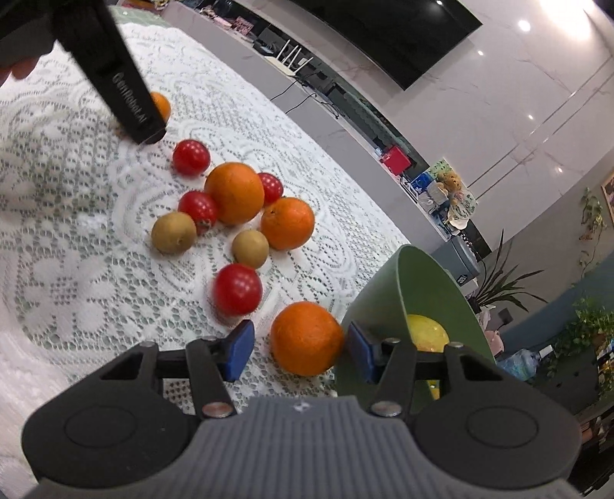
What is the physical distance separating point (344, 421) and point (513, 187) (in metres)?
1.991

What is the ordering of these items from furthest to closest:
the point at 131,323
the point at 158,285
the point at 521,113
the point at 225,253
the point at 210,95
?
1. the point at 521,113
2. the point at 210,95
3. the point at 225,253
4. the point at 158,285
5. the point at 131,323

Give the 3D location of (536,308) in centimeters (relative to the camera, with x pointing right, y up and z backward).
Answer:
(186.5, -39.8, -171.0)

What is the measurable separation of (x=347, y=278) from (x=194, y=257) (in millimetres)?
161

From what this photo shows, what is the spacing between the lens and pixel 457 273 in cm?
131.4

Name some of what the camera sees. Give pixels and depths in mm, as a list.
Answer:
- green bowl [383, 298]: 156 mm
- yellow fruit [426, 333]: 214 mm

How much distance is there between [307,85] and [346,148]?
48.3 centimetres

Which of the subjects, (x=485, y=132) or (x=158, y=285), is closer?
(x=158, y=285)

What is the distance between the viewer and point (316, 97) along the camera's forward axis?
4.604 feet

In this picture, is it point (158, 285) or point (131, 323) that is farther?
point (158, 285)

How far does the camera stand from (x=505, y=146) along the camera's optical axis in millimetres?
1339

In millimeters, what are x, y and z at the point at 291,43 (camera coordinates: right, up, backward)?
(-70, 1305, -1392)

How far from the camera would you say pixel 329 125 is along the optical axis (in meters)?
1.402

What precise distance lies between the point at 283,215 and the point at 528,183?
1931 millimetres

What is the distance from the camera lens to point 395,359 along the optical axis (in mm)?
86

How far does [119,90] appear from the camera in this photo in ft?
0.284

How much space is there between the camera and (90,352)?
0.100 m

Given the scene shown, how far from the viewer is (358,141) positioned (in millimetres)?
1443
